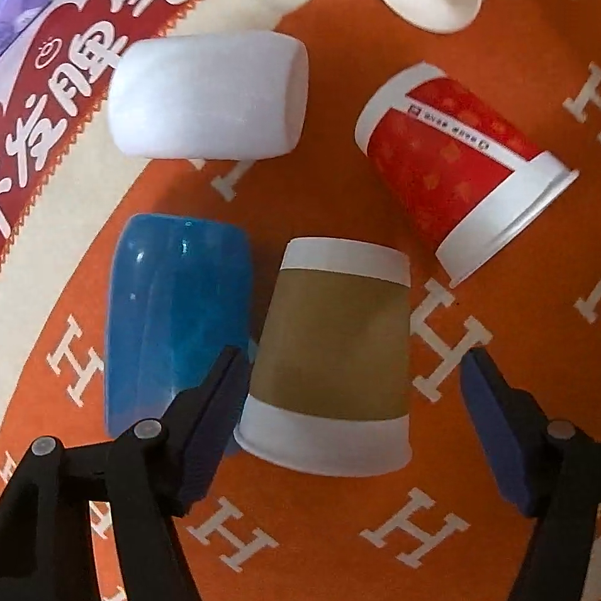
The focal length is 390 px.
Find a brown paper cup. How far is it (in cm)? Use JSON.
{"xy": [325, 409], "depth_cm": 12.6}
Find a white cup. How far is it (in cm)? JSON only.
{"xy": [227, 97], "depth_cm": 15.5}
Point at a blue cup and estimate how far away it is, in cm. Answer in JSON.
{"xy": [182, 275], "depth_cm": 14.5}
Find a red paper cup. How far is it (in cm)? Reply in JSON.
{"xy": [472, 182], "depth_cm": 13.1}
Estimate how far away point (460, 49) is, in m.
0.20
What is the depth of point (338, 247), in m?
0.14
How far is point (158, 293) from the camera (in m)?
0.14
